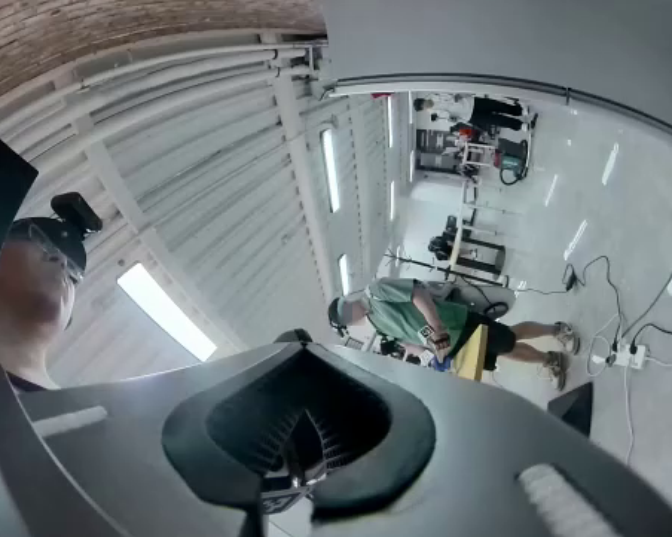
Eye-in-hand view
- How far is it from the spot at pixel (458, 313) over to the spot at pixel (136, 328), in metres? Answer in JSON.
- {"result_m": 2.34}
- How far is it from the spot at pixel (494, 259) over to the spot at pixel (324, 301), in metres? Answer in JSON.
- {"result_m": 3.09}
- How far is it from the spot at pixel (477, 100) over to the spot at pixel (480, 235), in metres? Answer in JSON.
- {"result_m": 2.19}
